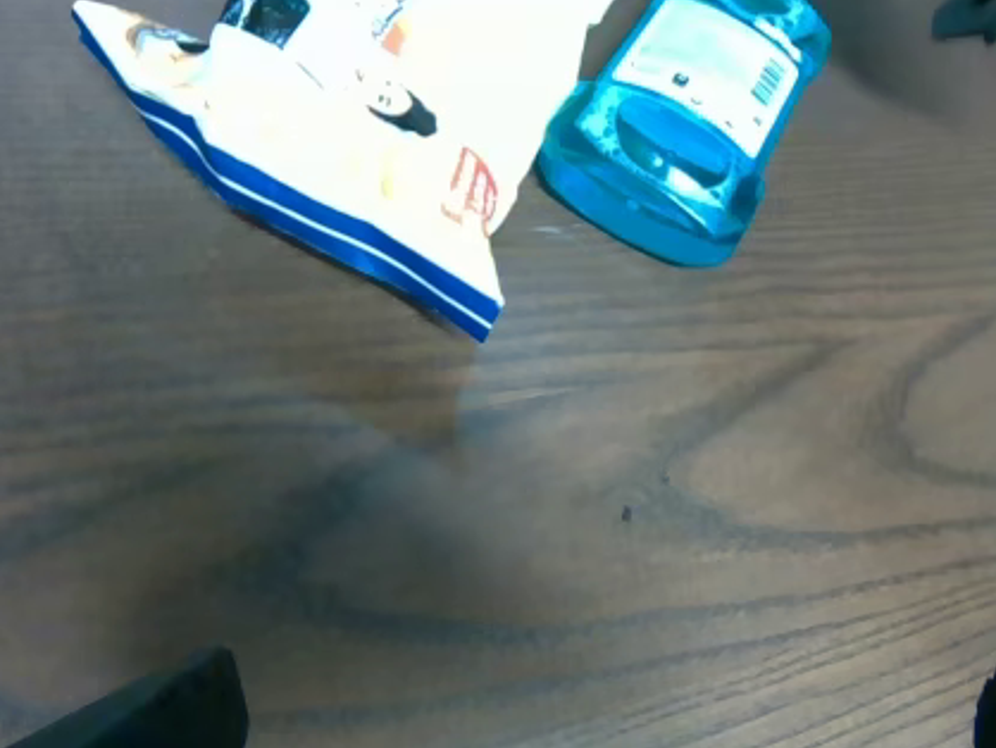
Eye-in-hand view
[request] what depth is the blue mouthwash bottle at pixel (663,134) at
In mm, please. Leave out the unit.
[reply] 260
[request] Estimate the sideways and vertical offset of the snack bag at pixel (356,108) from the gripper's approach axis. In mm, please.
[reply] 67 left, 57 up
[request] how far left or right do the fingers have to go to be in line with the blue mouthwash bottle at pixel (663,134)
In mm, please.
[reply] 18 right
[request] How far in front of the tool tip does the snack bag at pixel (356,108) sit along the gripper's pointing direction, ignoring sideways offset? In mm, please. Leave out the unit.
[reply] 150
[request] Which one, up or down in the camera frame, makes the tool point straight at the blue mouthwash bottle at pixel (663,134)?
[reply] up
